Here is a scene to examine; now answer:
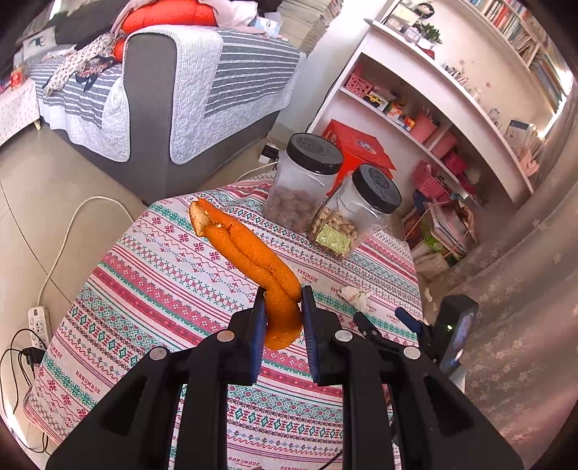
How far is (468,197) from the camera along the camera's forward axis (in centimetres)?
97.6

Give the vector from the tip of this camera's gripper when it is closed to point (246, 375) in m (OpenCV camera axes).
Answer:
(-0.012, 0.011, -0.067)

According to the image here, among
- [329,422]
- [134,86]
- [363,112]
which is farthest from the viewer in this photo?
[363,112]

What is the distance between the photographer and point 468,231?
755 millimetres

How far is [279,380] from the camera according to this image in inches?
9.92

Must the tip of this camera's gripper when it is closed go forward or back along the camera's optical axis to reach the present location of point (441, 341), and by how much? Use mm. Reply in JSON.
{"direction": "forward", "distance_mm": 31}

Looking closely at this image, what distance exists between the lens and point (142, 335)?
0.697 feet

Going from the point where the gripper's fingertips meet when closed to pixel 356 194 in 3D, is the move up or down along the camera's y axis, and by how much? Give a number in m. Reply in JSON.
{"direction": "up", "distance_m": 0.101}

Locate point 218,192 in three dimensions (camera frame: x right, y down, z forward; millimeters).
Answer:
(-134, -92, 426)

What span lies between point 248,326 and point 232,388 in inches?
8.18

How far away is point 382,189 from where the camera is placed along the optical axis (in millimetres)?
312

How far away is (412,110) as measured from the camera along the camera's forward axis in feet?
2.568

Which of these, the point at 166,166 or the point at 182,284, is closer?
the point at 182,284

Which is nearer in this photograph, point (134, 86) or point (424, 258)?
point (134, 86)

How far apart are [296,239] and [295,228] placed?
0.073 ft

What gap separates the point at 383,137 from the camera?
38.88 inches

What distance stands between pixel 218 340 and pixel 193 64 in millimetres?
418

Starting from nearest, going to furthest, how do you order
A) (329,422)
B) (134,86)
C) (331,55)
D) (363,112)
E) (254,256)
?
(254,256)
(329,422)
(134,86)
(331,55)
(363,112)

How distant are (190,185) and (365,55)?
718mm

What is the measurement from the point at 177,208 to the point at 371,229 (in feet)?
1.072

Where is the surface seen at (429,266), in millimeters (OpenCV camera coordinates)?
(691, 132, 892)

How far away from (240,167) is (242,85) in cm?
40.9

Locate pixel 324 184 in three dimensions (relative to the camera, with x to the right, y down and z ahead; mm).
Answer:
(61, -82, 327)

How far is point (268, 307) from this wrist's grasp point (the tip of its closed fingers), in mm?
24

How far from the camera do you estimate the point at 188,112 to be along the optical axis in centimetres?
36.4

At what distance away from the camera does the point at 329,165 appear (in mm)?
302

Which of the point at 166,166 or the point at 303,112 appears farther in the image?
the point at 303,112
